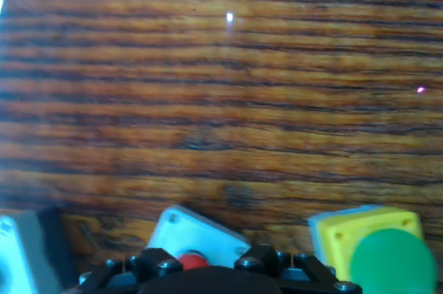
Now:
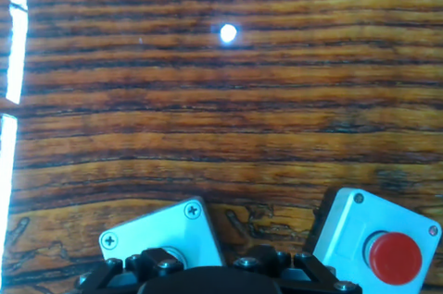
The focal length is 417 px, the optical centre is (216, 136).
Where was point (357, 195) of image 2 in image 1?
[173, 216]
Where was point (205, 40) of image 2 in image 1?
[66, 53]
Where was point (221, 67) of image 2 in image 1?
[80, 81]
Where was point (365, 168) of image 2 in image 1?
[213, 184]
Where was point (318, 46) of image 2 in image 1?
[175, 65]
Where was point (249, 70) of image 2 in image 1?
[108, 86]
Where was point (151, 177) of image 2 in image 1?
[8, 186]
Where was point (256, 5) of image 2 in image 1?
[117, 21]
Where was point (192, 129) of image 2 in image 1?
[49, 141]
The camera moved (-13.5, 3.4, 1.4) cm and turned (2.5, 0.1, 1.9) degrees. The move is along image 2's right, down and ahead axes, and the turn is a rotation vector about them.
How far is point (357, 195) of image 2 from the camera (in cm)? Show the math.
Same point in image 1: (173, 216)
Lens distortion: small
Corrected for the turn = (173, 216) rotated by (-2.5, -0.1, -1.9) degrees = (175, 236)
Parallax in x = 175 - 357 = -182 px
Pixels from centre = 175 - 216 = -41 px
Depth = (focal length * move right - pixels from centre * move ahead) / parallax = (417 * (-13.5) - (-41) * 1.4) / (-182) = (-5629.5 - (-57.4)) / (-182) = -5572.1 / (-182) = 30.6 cm
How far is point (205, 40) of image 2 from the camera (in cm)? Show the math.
Same point in image 1: (66, 53)
Lens distortion: small
Corrected for the turn = (66, 53) rotated by (-2.5, -0.1, -1.9) degrees = (64, 77)
Parallax in x = 64 - 205 = -141 px
Pixels from centre = 64 - 216 = -152 px
Depth = (focal length * move right - pixels from centre * move ahead) / parallax = (417 * (-13.5) - (-152) * 1.4) / (-141) = (-5629.5 - (-212.8)) / (-141) = -5416.7 / (-141) = 38.4 cm
